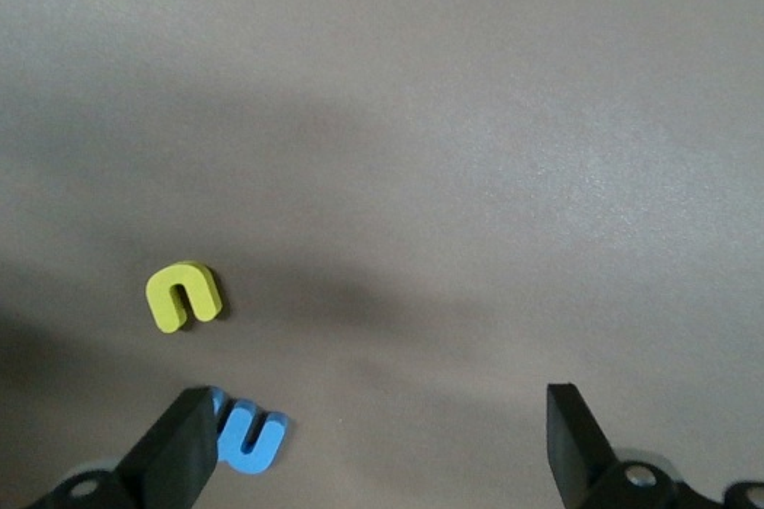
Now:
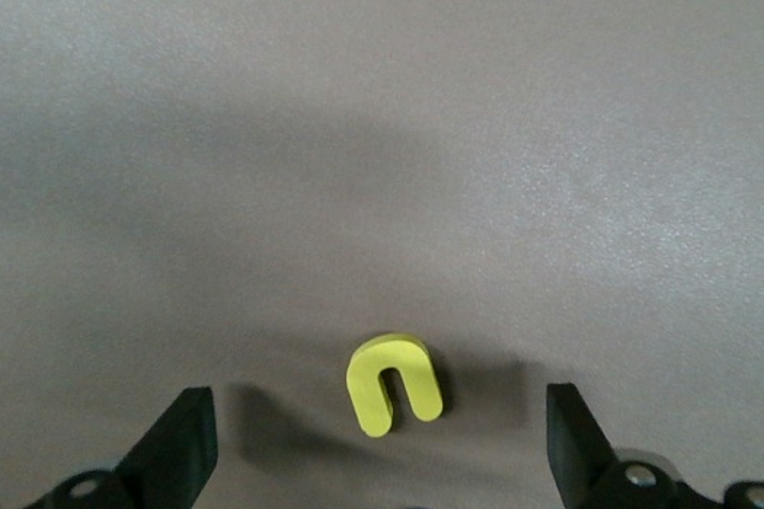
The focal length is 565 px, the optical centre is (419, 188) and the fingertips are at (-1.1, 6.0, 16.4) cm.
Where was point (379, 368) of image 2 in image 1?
[169, 284]
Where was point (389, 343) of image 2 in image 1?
[178, 266]
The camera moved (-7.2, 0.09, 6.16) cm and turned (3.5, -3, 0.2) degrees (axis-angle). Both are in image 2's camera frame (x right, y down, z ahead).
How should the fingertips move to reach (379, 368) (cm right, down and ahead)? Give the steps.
Same point in image 1: (169, 284)
Lens distortion: small
Without the rotation = (169, 284) rotated by (-3.5, 3, -0.2) degrees = (201, 318)
Parallax in x = 201 - 379 = -178 px
Pixels from centre = 201 - 419 = -218 px
Depth = (focal length · move right - pixels from centre · move ahead) / parallax = (565 · (-7.2) - (-218) · 6.16) / (-178) = (-4068 - (-1342.88)) / (-178) = -2725.12 / (-178) = 15.3 cm
Right of the camera = (x - centre x) · depth / focal length = (379 - 419) · 15.3 / 565 = -1.1 cm
Down from the camera = (y - centre y) · depth / focal length = (368 - 188) · 15.3 / 565 = 4.9 cm
Offset = (right, down, depth) - fingertips = (-1.1, 4.9, 15.3) - (-1.1, 6.0, 16.4) = (0.0, -1.1, -1.1) cm
Is that point where the fingertips would close? maybe
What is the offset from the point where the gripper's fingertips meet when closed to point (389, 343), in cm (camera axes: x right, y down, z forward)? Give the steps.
Same point in image 1: (178, 266)
Lens distortion: small
Without the rotation = (178, 266) rotated by (-3.5, 3, -0.2) degrees = (210, 300)
Parallax in x = 210 - 389 = -179 px
Pixels from centre = 210 - 419 = -209 px
Depth = (focal length · move right - pixels from centre · move ahead) / parallax = (565 · (-7.2) - (-209) · 6.16) / (-179) = (-4068 - (-1287.44)) / (-179) = -2780.56 / (-179) = 15.5 cm
Right of the camera = (x - centre x) · depth / focal length = (389 - 419) · 15.5 / 565 = -0.8 cm
Down from the camera = (y - centre y) · depth / focal length = (343 - 188) · 15.5 / 565 = 4.3 cm
Offset = (right, down, depth) - fingertips = (-0.8, 4.3, 15.5) - (-1.1, 6.0, 16.4) = (0.3, -1.7, -0.9) cm
Is that point where the fingertips would close? maybe
